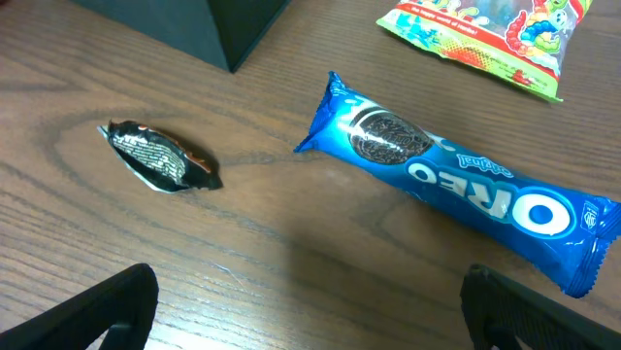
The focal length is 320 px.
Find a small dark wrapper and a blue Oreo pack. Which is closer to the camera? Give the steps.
Small dark wrapper: pixel (165, 165), depth ≈ 19.0 cm
Blue Oreo pack: pixel (555, 223), depth ≈ 16.2 cm
Comparison: 16.2 < 19.0
Answer: blue Oreo pack
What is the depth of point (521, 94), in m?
0.240
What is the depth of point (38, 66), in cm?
24.9
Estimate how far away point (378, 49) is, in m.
0.256
